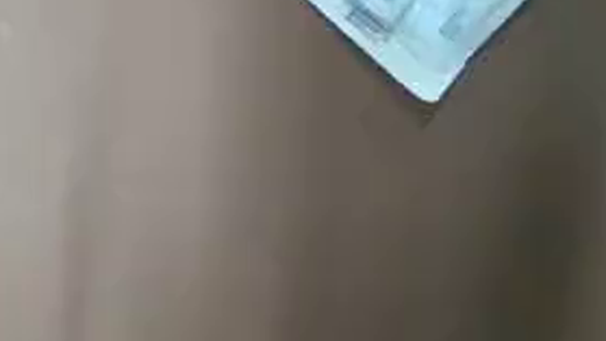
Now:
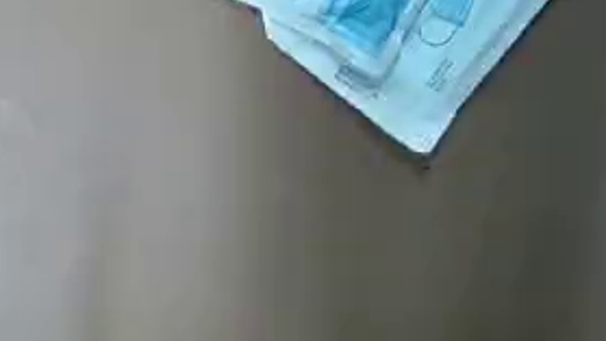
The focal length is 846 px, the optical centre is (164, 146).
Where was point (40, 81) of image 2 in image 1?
[42, 6]
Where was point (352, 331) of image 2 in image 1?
[344, 273]
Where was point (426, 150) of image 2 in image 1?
[433, 99]
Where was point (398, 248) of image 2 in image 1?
[396, 195]
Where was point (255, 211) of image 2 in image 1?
[255, 150]
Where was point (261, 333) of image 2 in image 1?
[253, 271]
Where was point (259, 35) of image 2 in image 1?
out of view
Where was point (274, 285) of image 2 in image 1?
[269, 225]
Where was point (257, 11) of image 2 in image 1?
out of view
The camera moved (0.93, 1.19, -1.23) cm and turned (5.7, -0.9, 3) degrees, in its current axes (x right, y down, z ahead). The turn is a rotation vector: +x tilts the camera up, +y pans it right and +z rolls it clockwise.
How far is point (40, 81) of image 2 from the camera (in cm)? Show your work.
Same point in image 1: (42, 6)
Lens distortion: small
With the camera's turn undone = (42, 6) rotated by (-5.7, 0.9, -3) degrees = (52, 98)
Disparity in y = 98 − 81 = 17 px
Pixels from centre = 98 − 146 = -48 px
Depth = (focal length × move down − pixels from centre × move ahead) ÷ disparity = (846 × 1.19 − (-48) × (-1.23)) ÷ 17 = (1006.74 − 59.04) ÷ 17 = 947.7 ÷ 17 = 55.7 cm
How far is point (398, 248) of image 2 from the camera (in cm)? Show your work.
Same point in image 1: (396, 195)
Lens distortion: small
With the camera's turn undone = (396, 195) rotated by (-5.7, 0.9, -3) degrees = (417, 268)
Disparity in y = 268 − 248 = 20 px
Pixels from centre = 268 − 146 = 122 px
Depth = (focal length × move down − pixels from centre × move ahead) ÷ disparity = (846 × 1.19 − 122 × (-1.23)) ÷ 20 = (1006.74 − (-150.06)) ÷ 20 = 1156.8 ÷ 20 = 57.8 cm
